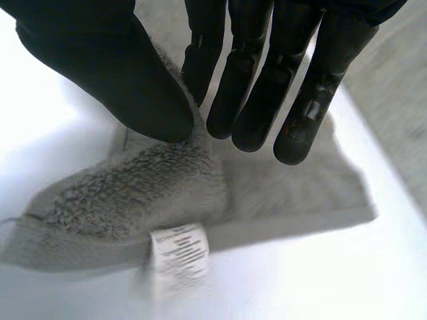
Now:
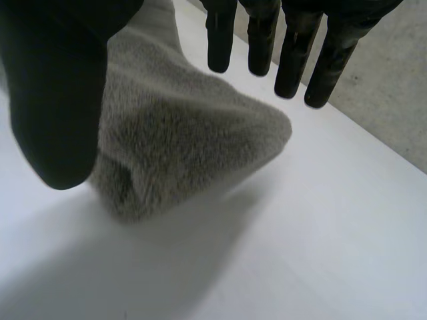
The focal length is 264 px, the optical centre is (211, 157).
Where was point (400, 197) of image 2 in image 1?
[407, 278]
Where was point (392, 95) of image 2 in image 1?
out of view
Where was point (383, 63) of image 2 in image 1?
out of view
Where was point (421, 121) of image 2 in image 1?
out of view
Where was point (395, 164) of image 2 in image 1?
[421, 241]
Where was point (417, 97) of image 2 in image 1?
out of view
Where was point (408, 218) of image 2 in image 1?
[405, 304]
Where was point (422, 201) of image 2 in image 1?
out of view
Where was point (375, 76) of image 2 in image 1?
out of view
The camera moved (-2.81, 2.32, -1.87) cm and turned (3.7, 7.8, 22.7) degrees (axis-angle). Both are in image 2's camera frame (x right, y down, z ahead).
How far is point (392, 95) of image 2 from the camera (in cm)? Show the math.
In image 1: out of view, so can't triangulate
Depth by eye ≈ 56.6 cm
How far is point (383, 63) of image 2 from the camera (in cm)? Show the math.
In image 1: out of view, so can't triangulate
Depth by eye ≈ 55.8 cm
